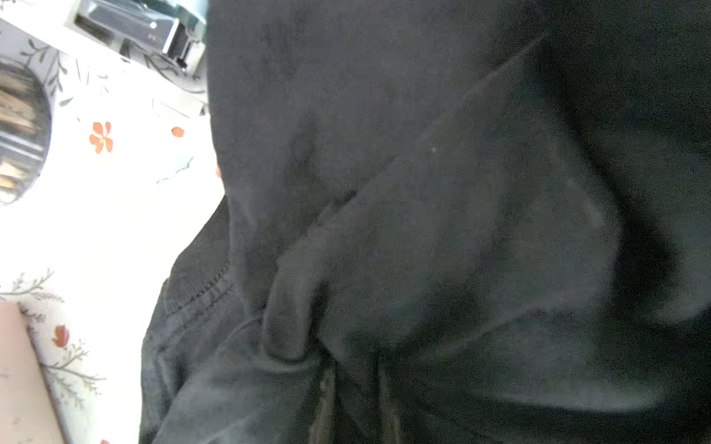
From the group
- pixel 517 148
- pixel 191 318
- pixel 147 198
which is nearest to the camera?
pixel 517 148

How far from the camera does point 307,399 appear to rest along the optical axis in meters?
0.075

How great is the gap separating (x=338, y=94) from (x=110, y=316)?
157 mm

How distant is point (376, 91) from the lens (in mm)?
82

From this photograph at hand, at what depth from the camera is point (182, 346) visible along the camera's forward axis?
4.22 inches

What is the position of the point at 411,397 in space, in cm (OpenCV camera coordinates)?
(1.6, 4.6, 7.0)

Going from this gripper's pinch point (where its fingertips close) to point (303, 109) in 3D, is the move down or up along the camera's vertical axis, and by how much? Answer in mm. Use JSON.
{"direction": "up", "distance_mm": 87}

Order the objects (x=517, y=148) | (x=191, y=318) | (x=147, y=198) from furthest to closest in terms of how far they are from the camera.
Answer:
(x=147, y=198)
(x=191, y=318)
(x=517, y=148)

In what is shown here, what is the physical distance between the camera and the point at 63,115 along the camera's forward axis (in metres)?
0.140

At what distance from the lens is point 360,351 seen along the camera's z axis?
88 mm

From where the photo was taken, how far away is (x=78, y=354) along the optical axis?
5.27 inches

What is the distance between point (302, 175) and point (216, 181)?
0.056 meters

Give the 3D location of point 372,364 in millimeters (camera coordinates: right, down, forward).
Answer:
(6, 47, 88)

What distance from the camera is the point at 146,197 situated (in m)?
0.127

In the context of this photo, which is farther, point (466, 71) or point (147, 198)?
point (147, 198)

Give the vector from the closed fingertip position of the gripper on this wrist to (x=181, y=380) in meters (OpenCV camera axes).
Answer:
(-0.075, 0.013, 0.014)

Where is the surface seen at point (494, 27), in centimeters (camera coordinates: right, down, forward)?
(4.2, -5.5, 7.5)

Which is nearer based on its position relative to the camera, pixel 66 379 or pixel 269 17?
pixel 269 17

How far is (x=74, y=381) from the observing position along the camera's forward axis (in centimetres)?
13.4

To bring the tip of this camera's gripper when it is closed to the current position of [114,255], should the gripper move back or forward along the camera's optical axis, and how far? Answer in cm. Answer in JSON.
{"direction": "forward", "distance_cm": 3.6}

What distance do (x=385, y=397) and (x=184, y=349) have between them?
90 millimetres

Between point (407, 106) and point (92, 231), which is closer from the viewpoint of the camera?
point (407, 106)

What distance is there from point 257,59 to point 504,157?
90 mm

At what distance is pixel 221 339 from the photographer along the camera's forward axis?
0.338 feet

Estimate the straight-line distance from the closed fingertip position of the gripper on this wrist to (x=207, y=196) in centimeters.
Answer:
9.8

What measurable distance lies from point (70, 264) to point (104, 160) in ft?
0.187

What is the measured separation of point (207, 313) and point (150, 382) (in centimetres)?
4.1
